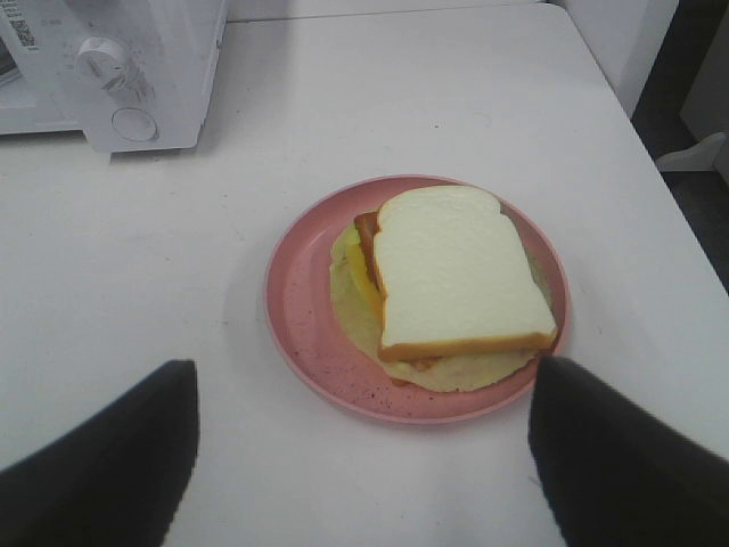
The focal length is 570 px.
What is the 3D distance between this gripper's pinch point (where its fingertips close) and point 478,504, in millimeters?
251

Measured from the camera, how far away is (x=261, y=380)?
15.27 inches

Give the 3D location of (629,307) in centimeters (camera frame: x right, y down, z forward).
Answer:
(19.2, 4.0, 41.5)

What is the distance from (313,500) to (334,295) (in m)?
0.135

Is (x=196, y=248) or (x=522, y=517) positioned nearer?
(x=522, y=517)

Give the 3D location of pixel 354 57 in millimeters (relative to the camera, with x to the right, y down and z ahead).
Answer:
(-10, -215, 631)

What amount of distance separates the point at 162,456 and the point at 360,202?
1.210 ft

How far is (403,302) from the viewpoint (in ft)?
1.187

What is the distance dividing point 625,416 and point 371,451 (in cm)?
28.3

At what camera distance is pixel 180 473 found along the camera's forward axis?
0.355 feet

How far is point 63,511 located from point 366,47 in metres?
0.634

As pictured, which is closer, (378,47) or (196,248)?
(196,248)

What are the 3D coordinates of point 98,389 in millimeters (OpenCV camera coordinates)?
(-180, 93, 389)

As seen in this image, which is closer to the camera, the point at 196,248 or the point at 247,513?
the point at 247,513

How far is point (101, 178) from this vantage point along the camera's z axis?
20.50 inches

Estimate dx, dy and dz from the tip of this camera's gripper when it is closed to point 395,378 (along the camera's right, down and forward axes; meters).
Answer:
(0.020, 0.052, 0.250)

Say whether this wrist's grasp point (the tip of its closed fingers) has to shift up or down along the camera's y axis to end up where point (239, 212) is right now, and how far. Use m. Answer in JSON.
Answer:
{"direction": "up", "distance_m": 0.065}

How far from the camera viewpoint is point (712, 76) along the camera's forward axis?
135.1cm

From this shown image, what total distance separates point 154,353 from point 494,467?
0.242 meters

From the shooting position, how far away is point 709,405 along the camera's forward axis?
36.7 centimetres

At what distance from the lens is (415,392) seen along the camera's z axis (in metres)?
0.373

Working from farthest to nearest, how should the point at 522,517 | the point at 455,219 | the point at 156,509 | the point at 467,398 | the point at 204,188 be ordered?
1. the point at 204,188
2. the point at 455,219
3. the point at 467,398
4. the point at 522,517
5. the point at 156,509

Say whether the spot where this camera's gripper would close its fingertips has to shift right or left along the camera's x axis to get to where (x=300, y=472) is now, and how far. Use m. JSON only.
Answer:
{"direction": "left", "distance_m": 0.039}

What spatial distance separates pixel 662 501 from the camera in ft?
0.244

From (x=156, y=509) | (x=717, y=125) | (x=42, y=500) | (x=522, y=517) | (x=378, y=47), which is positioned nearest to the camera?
(x=42, y=500)

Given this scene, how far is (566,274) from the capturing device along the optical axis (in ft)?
1.427

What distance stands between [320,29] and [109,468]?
2.163 ft
